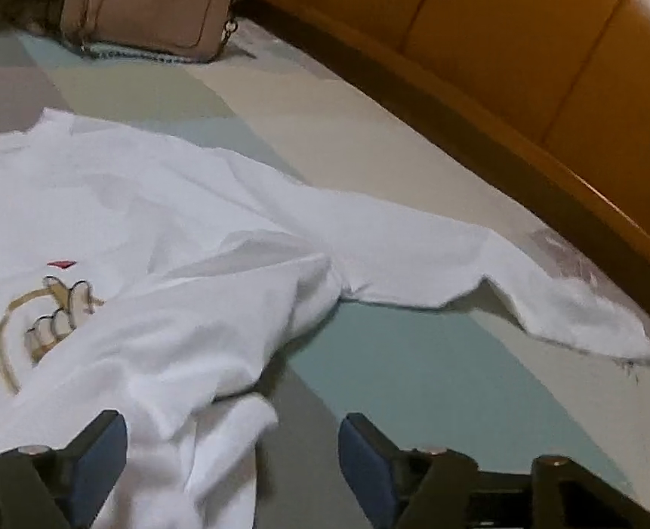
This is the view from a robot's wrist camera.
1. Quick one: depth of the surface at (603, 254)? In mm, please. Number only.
633
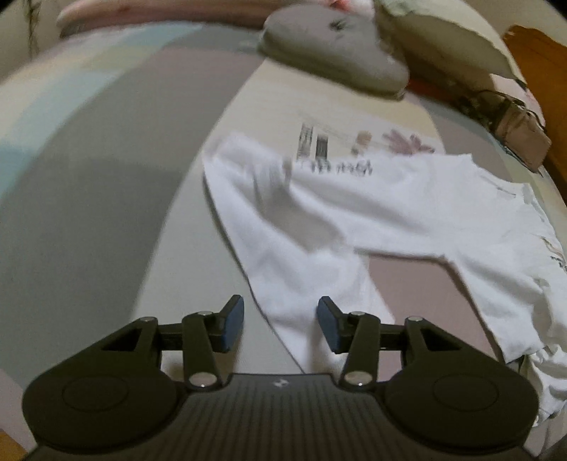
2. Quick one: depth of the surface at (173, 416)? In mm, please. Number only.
46
